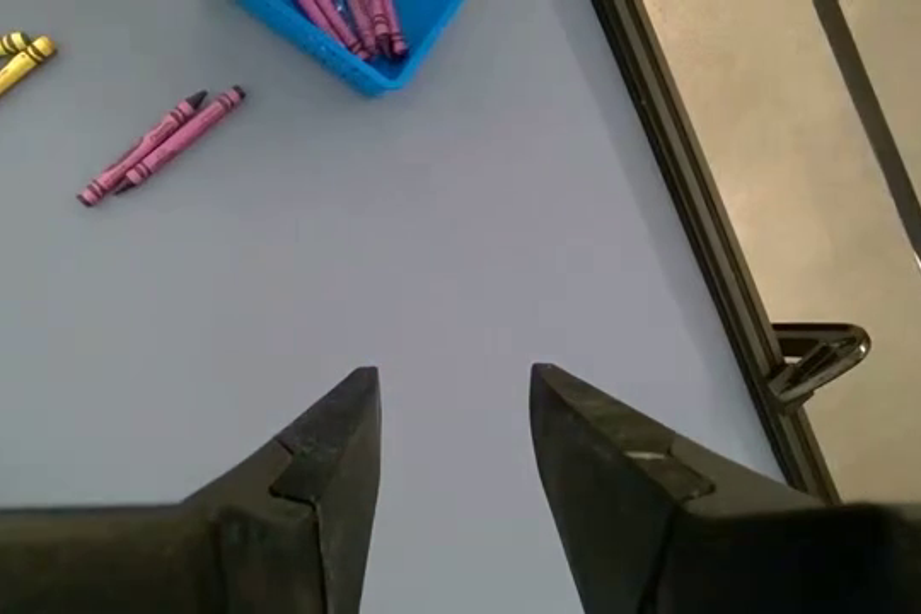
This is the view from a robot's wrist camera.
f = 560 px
In the pointing direction, the distance still to close between the jaws and the blue plastic tray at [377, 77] is 0.206 m.
Seen from the wrist camera, the yellow crayon at [40, 50] is offset from the fingertips by 0.206 m to the left.
The lateral move that lines the hand up with the purple-pink crayon at [181, 113] is 0.134 m to the left.
In the pointing direction, the distance still to close between the jaws and the purple-pink crayon at [181, 113] is 0.233 m.
